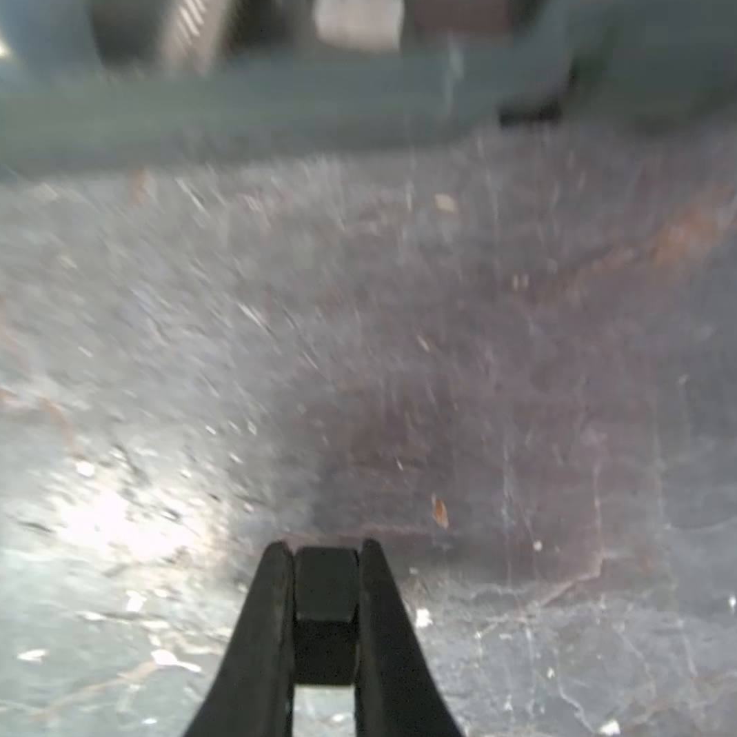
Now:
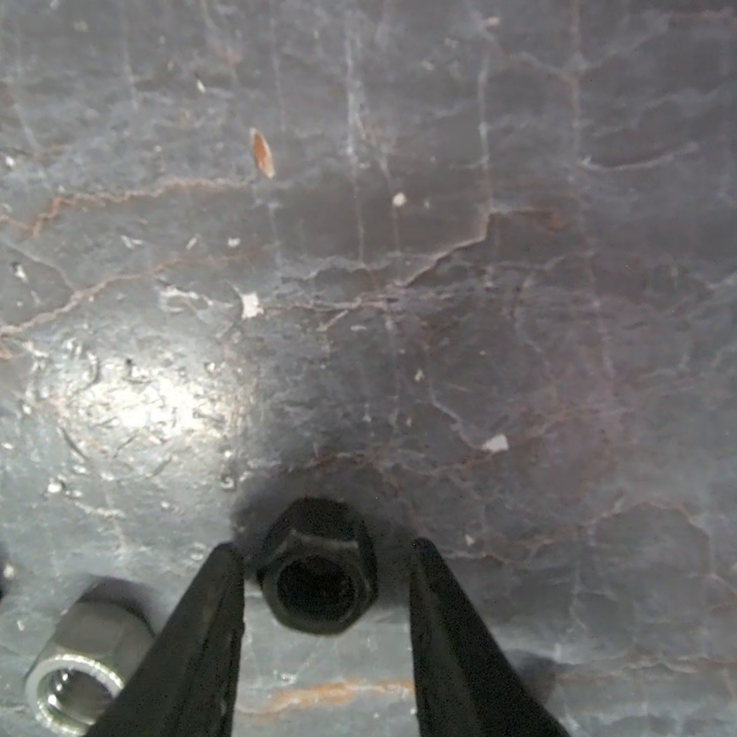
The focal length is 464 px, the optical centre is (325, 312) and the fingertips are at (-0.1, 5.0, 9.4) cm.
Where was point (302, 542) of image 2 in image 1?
out of view
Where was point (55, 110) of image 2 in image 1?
[290, 475]
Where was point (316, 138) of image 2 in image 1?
[480, 503]
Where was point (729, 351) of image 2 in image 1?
out of view
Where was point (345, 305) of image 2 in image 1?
[496, 619]
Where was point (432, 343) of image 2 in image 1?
[561, 649]
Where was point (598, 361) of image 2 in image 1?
[684, 665]
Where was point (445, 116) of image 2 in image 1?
[570, 492]
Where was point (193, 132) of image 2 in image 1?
[391, 495]
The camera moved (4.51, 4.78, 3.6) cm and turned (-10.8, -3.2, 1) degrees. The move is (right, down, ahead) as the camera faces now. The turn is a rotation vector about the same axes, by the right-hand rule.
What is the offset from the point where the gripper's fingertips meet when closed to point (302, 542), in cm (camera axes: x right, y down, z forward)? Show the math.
Same point in image 1: out of view, so can't triangulate
Depth ≈ 8.6 cm
Right of the camera ≈ -0.4 cm
Down from the camera ≈ 4.0 cm
From the fingertips = (right, down, depth) − fingertips = (-0.4, 4.0, 8.6) − (-0.1, 5.0, 9.4) = (-0.3, -1.0, -0.8) cm
Is that point where the fingertips would close? maybe
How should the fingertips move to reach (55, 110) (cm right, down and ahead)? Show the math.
Same point in image 1: (290, 475)
Lens distortion: small, but non-square pixels can throw off triangulation
Depth ≈ 8.0 cm
Right of the camera ≈ -4.7 cm
Down from the camera ≈ -3.3 cm
From the fingertips = (right, down, depth) − fingertips = (-4.7, -3.3, 8.0) − (-0.1, 5.0, 9.4) = (-4.6, -8.3, -1.4) cm
Is that point where the fingertips would close? no
